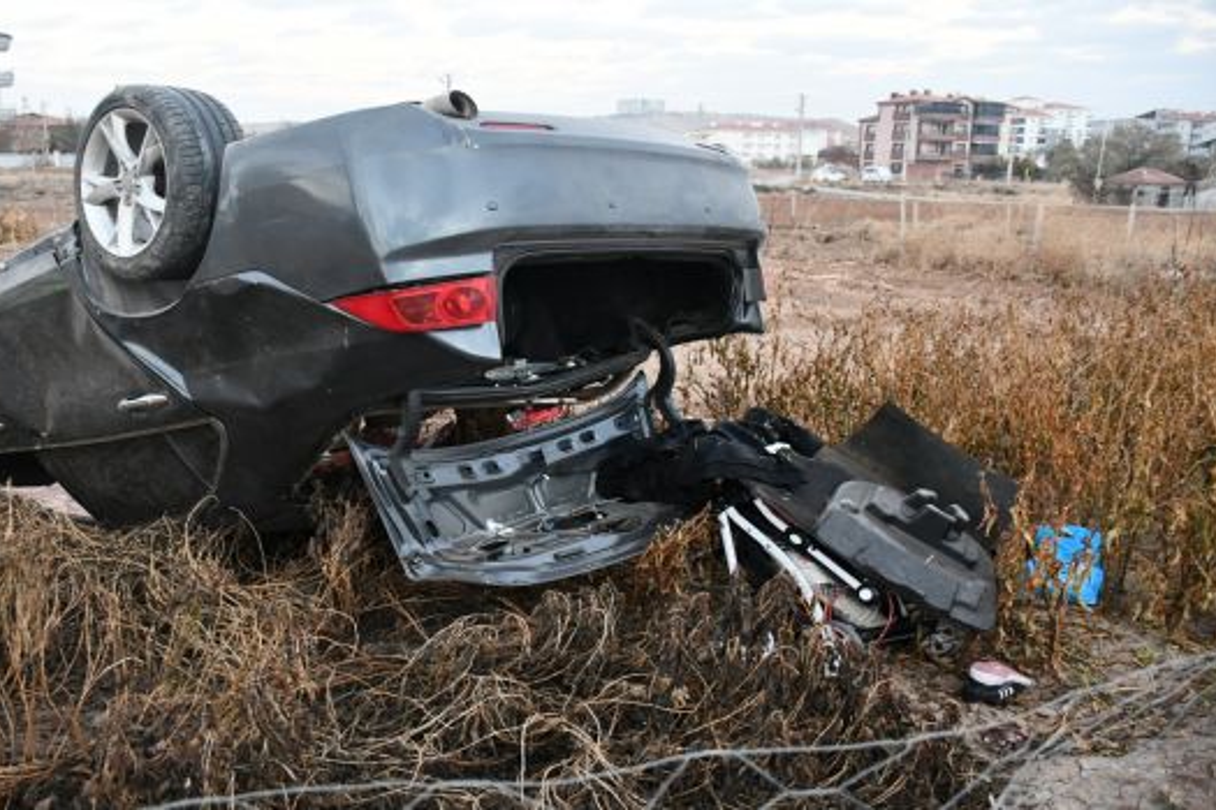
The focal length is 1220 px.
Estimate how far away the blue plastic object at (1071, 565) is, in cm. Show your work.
Endpoints: (1069, 523), (1069, 603)
Real size ≈ 27.0 cm
Size in pixels = 603 − 523 = 80 px
Depth = focal length × real size / size in pixels = 1220 × 27.0 / 80 = 411.8 cm
